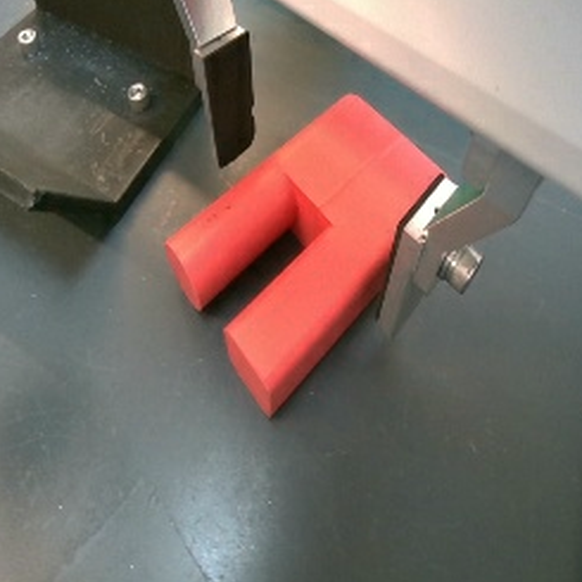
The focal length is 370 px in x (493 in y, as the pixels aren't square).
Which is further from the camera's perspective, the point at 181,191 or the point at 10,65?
the point at 10,65

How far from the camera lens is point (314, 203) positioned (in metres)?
0.143

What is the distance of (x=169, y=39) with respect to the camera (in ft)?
0.611

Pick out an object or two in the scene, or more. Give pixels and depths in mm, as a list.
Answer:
- dark fixture (74,117): 182 mm

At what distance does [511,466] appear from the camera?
129mm

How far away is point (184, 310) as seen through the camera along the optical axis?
0.150 meters

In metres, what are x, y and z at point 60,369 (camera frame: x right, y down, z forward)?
(-0.087, 0.022, 0.138)

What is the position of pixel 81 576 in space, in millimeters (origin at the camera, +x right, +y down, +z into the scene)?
(-64, 66, 113)

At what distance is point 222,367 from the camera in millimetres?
141

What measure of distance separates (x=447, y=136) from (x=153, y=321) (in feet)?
0.531

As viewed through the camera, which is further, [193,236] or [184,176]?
[184,176]

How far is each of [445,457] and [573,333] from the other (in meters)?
0.071

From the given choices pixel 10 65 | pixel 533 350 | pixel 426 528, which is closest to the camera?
pixel 426 528

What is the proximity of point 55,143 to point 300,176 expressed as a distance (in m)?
0.121

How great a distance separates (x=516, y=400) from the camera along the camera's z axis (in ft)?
0.456

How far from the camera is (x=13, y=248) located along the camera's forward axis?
15.9 cm

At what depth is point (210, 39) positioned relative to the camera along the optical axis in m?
0.151

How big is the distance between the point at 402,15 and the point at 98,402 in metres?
0.132
